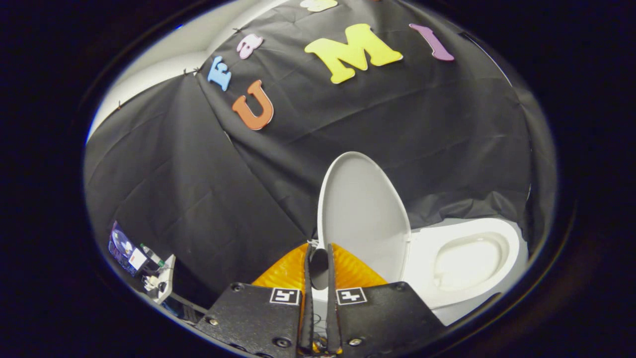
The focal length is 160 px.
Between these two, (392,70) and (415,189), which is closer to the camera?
(392,70)

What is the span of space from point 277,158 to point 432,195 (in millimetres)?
1119

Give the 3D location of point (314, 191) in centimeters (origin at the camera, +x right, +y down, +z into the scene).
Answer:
(-5.6, 8.1, 116.9)

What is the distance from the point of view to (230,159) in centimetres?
101.7

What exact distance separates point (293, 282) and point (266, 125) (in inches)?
42.18

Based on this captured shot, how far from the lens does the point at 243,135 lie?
101.6cm

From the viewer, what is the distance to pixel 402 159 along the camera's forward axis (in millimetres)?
840

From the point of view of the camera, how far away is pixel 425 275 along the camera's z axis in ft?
1.00

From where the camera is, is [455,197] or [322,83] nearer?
[322,83]

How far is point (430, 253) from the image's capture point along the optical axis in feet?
1.19

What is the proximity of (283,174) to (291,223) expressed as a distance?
1.485 ft

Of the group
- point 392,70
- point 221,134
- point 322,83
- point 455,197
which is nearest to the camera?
point 392,70

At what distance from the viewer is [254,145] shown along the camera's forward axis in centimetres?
103.6

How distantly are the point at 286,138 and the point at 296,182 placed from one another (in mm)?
369

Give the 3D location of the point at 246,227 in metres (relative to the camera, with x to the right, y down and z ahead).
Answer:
(-0.540, 0.376, 1.008)

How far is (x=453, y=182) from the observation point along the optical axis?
790 millimetres

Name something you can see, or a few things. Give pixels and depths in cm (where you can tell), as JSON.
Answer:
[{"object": "white toilet lid", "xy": [365, 214]}, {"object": "white toilet seat", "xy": [427, 278], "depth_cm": 28.9}, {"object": "open bowl", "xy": [467, 261]}, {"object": "lit screen", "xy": [124, 246]}]

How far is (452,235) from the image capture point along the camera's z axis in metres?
0.36
